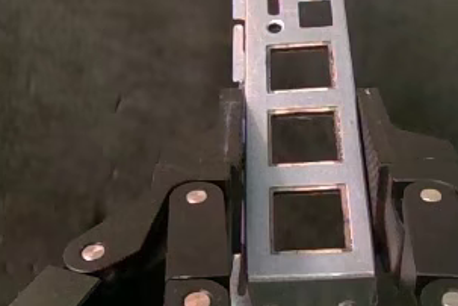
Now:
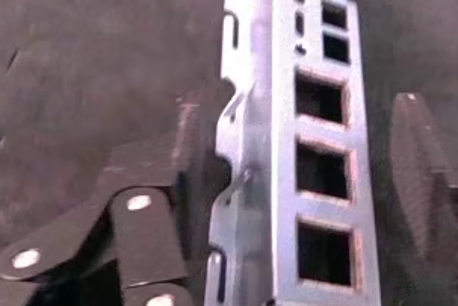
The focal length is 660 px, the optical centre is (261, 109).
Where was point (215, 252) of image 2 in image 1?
hidden
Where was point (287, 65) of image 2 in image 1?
moved
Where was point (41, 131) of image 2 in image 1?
[142, 165]
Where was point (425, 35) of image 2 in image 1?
[447, 81]
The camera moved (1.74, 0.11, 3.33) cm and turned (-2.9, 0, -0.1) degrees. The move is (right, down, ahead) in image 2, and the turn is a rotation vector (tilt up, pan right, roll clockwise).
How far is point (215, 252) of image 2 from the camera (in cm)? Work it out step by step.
In image 1: hidden, so can't triangulate
Depth ≈ 15.5 cm
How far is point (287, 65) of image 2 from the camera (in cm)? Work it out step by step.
In image 1: it moved, so can't triangulate
Depth ≈ 16.1 cm
